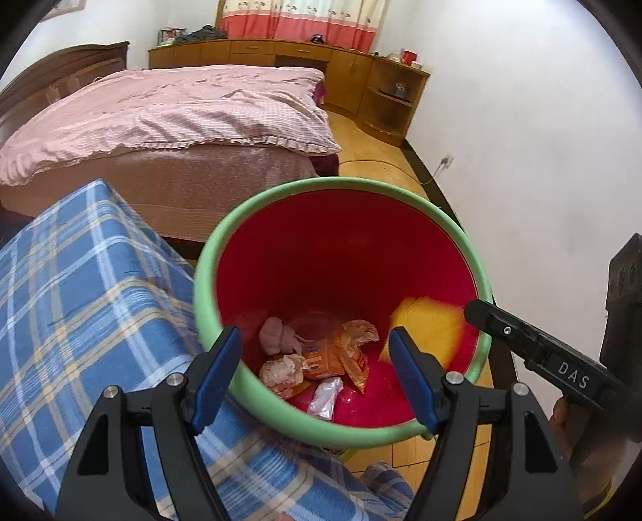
| green-rimmed red bin position in the image | (405,225) |
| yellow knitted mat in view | NO |
